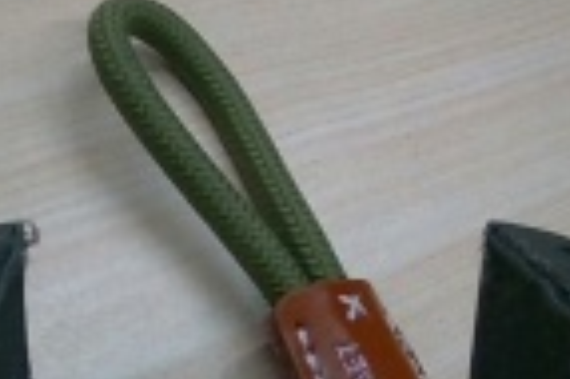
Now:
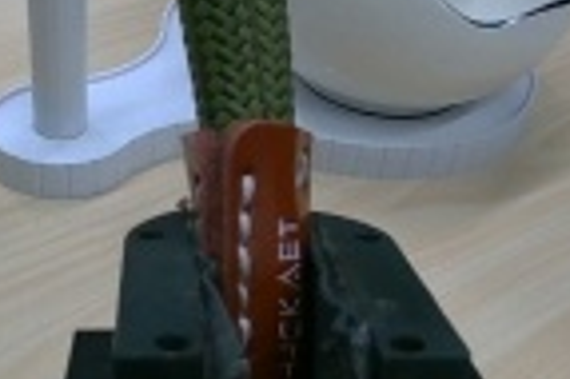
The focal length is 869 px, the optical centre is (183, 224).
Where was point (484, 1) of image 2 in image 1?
out of view
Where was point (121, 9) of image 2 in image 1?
out of view
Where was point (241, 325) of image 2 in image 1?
moved
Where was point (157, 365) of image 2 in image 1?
on the gripper
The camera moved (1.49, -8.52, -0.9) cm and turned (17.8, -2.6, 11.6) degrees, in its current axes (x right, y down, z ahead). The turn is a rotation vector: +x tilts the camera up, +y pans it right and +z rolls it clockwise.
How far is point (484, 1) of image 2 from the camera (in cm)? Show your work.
Match in image 1: out of view, so can't triangulate
Estimated depth ≈ 37.7 cm
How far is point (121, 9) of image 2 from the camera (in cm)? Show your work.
Match in image 1: out of view, so can't triangulate
Estimated depth ≈ 43.2 cm
